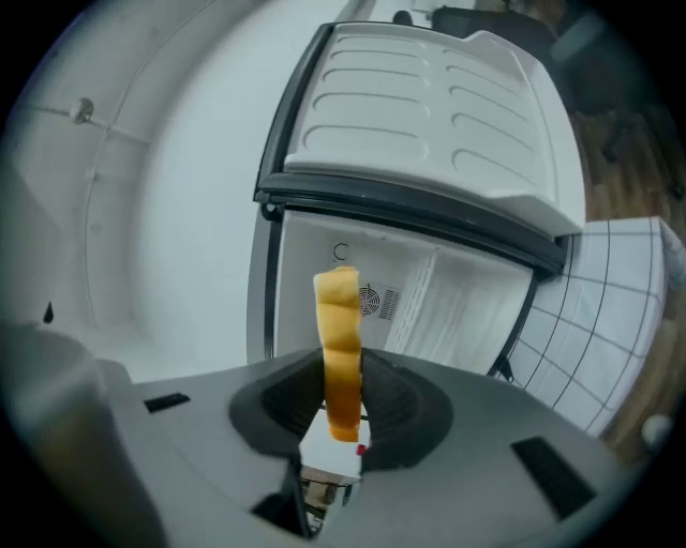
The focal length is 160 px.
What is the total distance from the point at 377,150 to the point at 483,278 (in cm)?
33.5

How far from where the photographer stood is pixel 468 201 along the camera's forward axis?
13.5 centimetres

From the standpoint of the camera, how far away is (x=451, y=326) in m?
0.370

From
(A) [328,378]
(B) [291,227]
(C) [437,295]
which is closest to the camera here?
(A) [328,378]

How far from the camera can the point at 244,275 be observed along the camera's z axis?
0.517 m

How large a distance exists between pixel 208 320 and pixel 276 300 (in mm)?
602

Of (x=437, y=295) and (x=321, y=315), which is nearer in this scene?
(x=321, y=315)

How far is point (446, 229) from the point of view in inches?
5.99

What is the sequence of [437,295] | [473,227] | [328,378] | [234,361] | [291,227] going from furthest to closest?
[234,361]
[437,295]
[291,227]
[473,227]
[328,378]

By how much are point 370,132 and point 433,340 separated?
49.1cm

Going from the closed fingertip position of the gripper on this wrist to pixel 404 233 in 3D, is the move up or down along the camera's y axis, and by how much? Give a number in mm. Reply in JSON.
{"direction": "up", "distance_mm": 102}

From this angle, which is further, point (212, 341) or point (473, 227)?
point (212, 341)

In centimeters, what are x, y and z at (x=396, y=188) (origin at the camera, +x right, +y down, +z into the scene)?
(5.1, -8.2, 14.4)

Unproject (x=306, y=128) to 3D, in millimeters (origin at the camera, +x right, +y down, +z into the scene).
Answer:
(-46, -177, 158)

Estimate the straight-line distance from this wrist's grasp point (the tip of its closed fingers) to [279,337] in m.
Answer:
0.212

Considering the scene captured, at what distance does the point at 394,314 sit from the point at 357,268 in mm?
165

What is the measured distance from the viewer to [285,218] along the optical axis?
0.227 m

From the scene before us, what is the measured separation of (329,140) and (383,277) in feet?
1.084

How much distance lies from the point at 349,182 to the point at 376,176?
28 mm

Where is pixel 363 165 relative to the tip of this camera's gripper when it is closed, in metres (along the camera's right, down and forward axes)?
(0.027, -0.159, 0.037)

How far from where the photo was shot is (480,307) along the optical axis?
280 mm

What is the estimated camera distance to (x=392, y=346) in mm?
440

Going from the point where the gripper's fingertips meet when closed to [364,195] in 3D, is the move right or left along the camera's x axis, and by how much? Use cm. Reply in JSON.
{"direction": "right", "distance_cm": 2.8}

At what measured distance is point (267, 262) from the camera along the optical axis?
0.808 feet

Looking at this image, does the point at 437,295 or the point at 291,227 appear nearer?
the point at 291,227

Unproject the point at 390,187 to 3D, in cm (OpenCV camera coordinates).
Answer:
(4.6, -8.3, 14.5)

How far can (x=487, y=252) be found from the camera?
0.175 metres
